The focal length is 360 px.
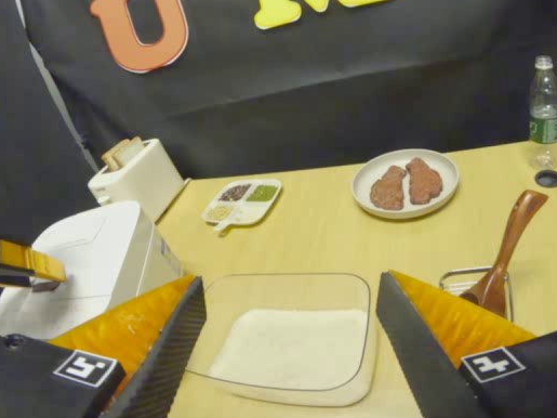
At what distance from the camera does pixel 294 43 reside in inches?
28.13

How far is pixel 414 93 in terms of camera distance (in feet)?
2.262

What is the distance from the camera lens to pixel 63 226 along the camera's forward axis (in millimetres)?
527

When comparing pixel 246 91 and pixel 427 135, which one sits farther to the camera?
pixel 246 91

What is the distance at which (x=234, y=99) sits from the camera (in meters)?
0.831

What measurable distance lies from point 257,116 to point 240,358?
0.643m

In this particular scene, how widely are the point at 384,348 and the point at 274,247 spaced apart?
29.1 cm

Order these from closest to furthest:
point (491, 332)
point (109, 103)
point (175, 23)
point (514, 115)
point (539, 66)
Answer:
point (491, 332)
point (539, 66)
point (514, 115)
point (175, 23)
point (109, 103)

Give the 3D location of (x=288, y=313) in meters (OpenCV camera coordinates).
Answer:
(0.012, 0.161, 0.453)

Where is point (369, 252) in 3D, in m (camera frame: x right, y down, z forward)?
(0.135, 0.078, 0.512)

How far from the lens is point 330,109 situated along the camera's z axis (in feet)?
2.539

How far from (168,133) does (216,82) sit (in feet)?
0.768

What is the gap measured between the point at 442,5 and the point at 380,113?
316 mm

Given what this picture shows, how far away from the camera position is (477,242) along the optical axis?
0.441m

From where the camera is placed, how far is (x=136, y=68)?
84.2 centimetres

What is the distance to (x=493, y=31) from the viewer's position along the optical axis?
543 millimetres

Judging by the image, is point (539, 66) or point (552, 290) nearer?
point (552, 290)
